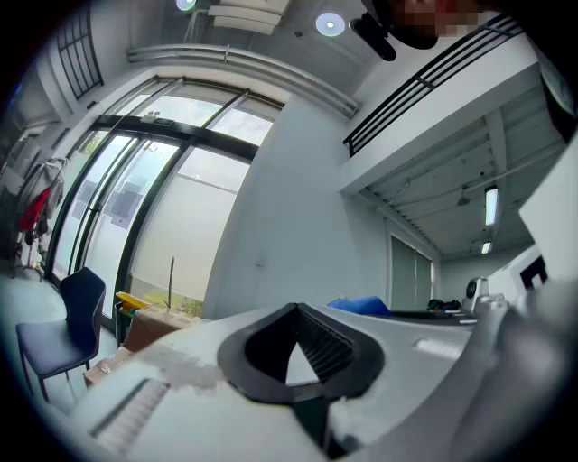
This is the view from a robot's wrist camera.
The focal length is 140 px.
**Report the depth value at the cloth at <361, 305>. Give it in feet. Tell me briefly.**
About 0.4 ft.

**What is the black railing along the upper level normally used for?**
Preventing people from falling.

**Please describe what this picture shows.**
The picture is a wide-angle view of a bright indoor space with a high ceiling, tall dark-framed windows, pale walls, an upper level with a black railing, and a pale surface with a dark gripper-like part in the foreground.

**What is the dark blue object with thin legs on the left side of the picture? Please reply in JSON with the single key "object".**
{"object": "chair"}

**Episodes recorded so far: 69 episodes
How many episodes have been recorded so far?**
A total of 69 episodes have been recorded so far.

